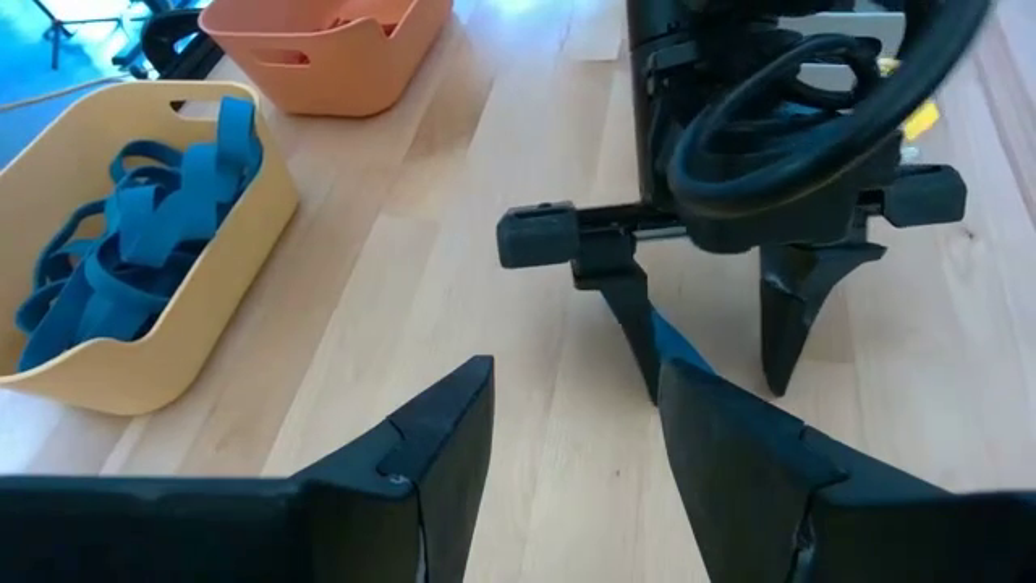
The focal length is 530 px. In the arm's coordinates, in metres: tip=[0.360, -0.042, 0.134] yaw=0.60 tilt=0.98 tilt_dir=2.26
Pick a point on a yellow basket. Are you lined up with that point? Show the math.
Yellow basket: at (117, 378)
Spot straight below the gripper: (593, 536)
Offset right in the image: about -0.223 m
Offset up in the image: about 0.068 m
Image right, in the arm's axes = (cos(yaw), sin(yaw)) = (cos(0.60), sin(0.60)) = (0.825, 0.565)
Image up, in the arm's axes = (-sin(yaw), cos(yaw)) = (-0.565, 0.825)
Move = offset right * image right + offset up * image up = -0.223 * (0.825, 0.565) + 0.068 * (-0.565, 0.825) = (-0.222, -0.070) m
Goal = tip + move = (0.360, -0.042) + (-0.222, -0.070) = (0.138, -0.112) m
Length of the move = sqrt((-0.222)^2 + (-0.070)^2) = 0.233 m
Lined up (within 0.02 m)? 0.233 >= 0.02, so no
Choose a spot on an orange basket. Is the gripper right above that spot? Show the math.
Orange basket: at (329, 54)
Spot straight below the gripper: (593, 536)
Offset right in the image: about -0.154 m
Offset up in the image: about 0.297 m
Image right, in the arm's axes = (cos(yaw), sin(yaw)) = (cos(0.60), sin(0.60)) = (0.825, 0.565)
Image up, in the arm's axes = (-sin(yaw), cos(yaw)) = (-0.565, 0.825)
Move = offset right * image right + offset up * image up = -0.154 * (0.825, 0.565) + 0.297 * (-0.565, 0.825) = (-0.295, 0.158) m
Goal = tip + move = (0.360, -0.042) + (-0.295, 0.158) = (0.065, 0.116) m
Length of the move = sqrt((-0.295)^2 + 0.158^2) = 0.335 m
Lined up (within 0.02 m)? 0.335 >= 0.02, so no
